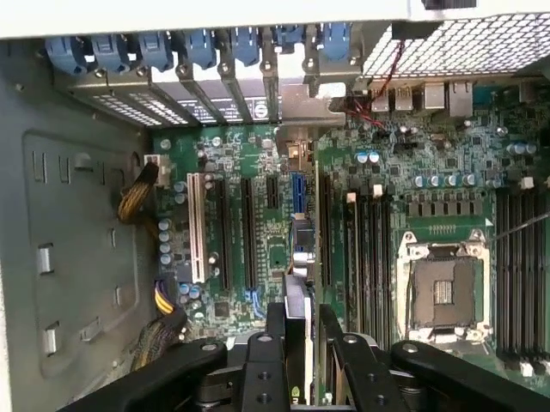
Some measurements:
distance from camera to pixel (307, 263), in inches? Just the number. 5.8
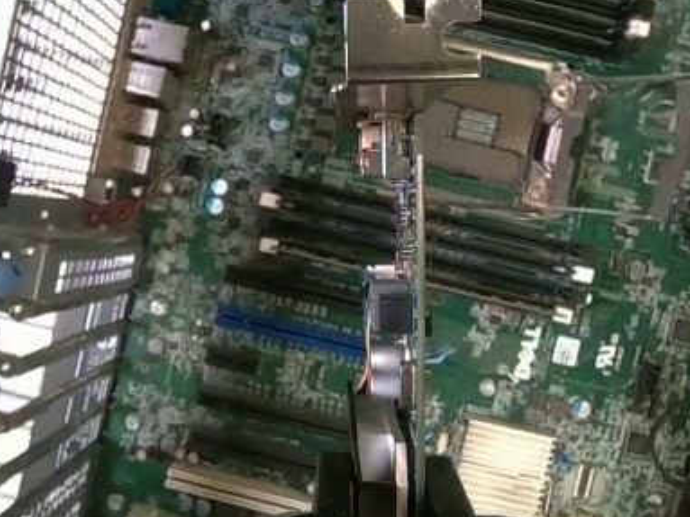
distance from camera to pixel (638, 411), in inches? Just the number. 13.4
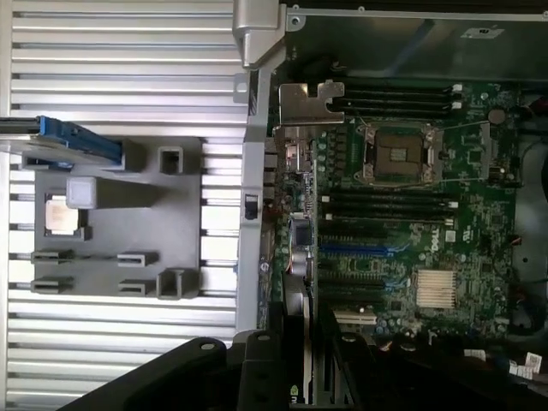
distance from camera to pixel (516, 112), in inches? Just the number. 15.4
